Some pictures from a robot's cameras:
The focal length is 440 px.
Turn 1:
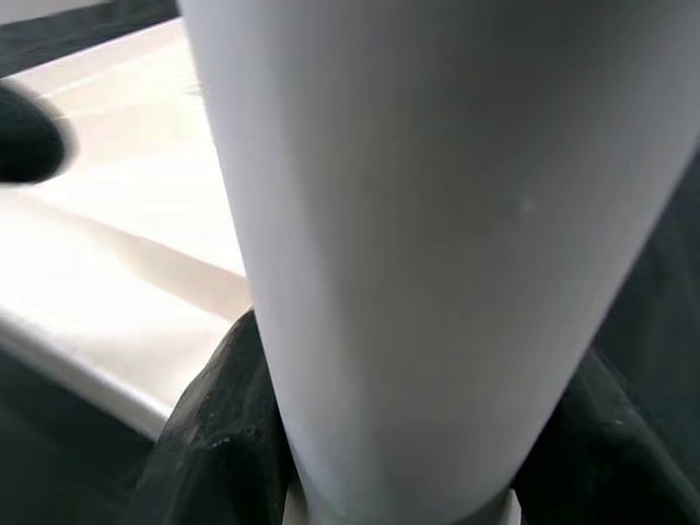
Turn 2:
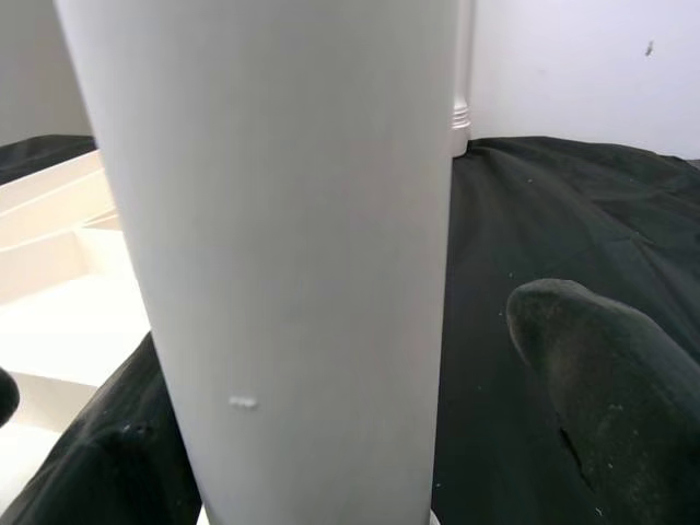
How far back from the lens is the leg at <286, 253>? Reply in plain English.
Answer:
I'd say 5.1 cm.
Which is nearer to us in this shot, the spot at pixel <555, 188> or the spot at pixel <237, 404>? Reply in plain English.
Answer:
The spot at pixel <237, 404> is closer to the camera.
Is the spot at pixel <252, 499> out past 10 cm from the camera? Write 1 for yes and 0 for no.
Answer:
0
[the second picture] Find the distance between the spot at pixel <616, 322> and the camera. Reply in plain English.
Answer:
Somewhere near 7.2 cm.
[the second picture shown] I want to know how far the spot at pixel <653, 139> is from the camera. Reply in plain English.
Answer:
Approximately 42.3 cm.
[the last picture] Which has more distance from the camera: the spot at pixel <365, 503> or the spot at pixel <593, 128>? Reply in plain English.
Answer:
It would be the spot at pixel <593, 128>.
